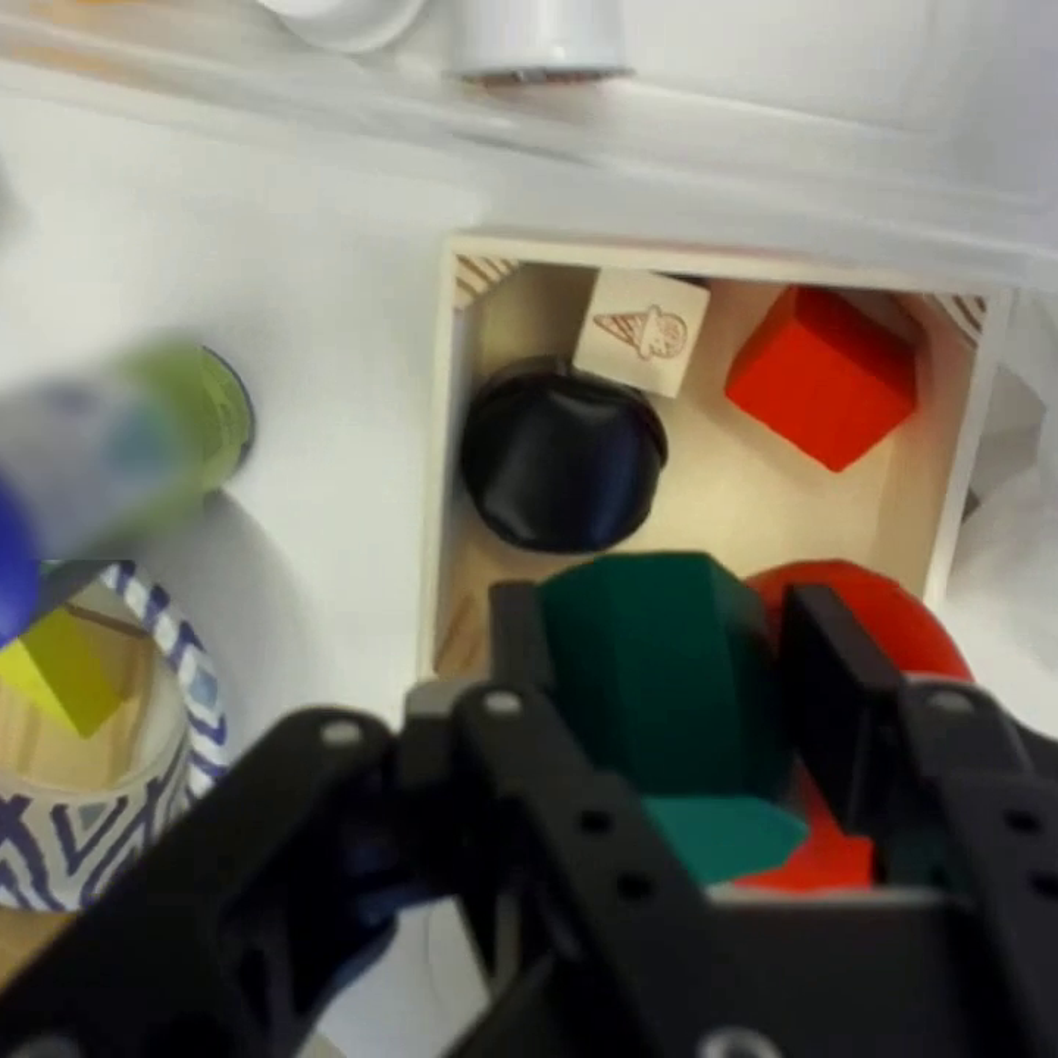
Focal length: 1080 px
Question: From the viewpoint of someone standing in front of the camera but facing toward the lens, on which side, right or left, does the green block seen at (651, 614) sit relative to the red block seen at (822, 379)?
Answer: Right

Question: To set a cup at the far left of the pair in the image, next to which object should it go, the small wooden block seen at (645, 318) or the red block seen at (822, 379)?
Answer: The small wooden block

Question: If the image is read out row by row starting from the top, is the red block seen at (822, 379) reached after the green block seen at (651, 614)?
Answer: No

